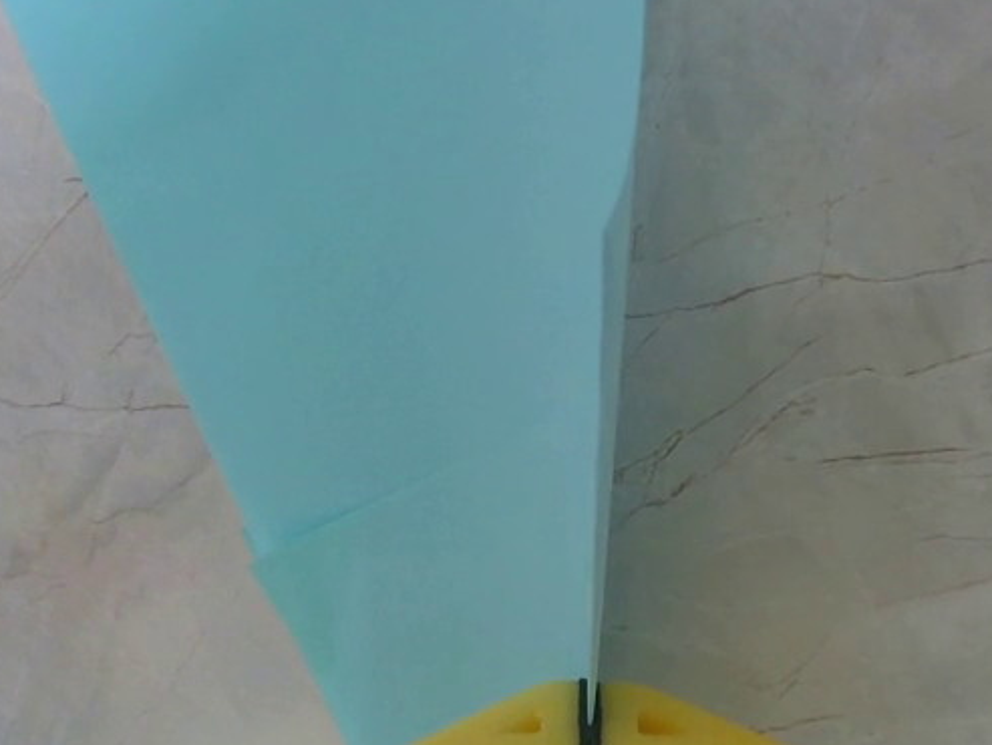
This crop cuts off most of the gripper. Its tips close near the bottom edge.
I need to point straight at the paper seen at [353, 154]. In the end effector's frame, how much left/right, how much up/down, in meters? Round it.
Left by 0.04m, then up by 0.06m

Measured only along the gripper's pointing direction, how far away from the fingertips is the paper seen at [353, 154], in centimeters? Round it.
6cm

